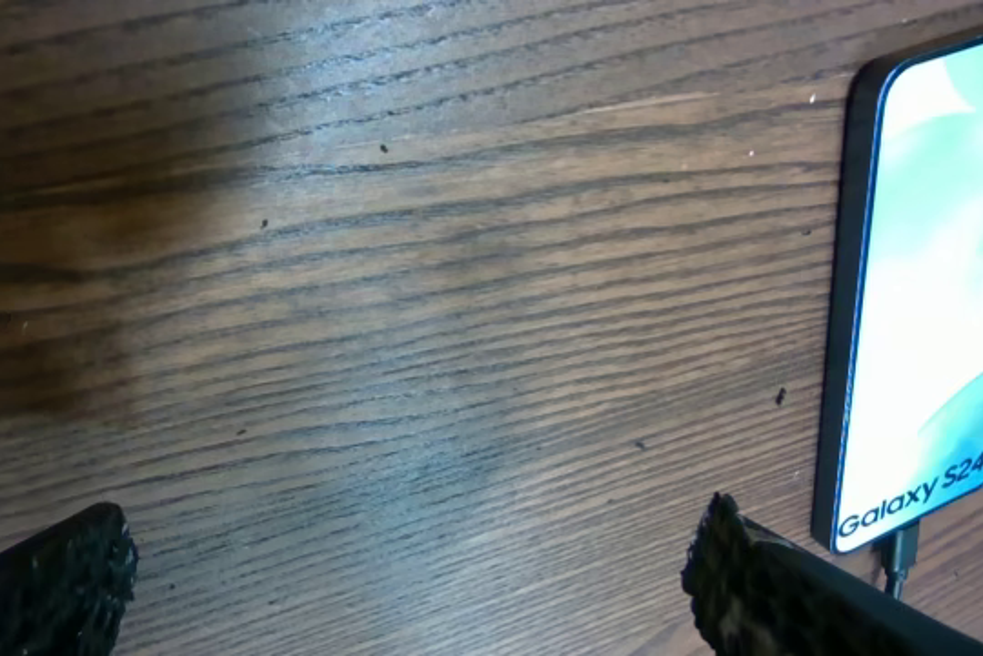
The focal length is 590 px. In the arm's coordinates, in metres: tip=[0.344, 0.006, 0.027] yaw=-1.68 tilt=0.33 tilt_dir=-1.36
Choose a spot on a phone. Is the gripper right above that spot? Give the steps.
Phone: at (932, 301)
Spot straight below the gripper: (366, 426)
Offset right in the picture ≈ 0.161 m
Offset up in the picture ≈ 0.016 m
Picture right, in the arm's axes = (cos(yaw), sin(yaw)) = (cos(-1.68), sin(-1.68)) = (-0.109, -0.994)
Picture up, in the arm's axes = (-sin(yaw), cos(yaw)) = (0.994, -0.109)
Move = offset right * picture right + offset up * picture up = 0.161 * (-0.109, -0.994) + 0.016 * (0.994, -0.109) = (-0.002, -0.162) m
New position = tip + move = (0.344, 0.006) + (-0.002, -0.162) = (0.342, -0.156) m
Length of the move = sqrt((-0.002)^2 + (-0.162)^2) = 0.162 m
Lined up (within 0.02 m)? 0.162 >= 0.02, so no
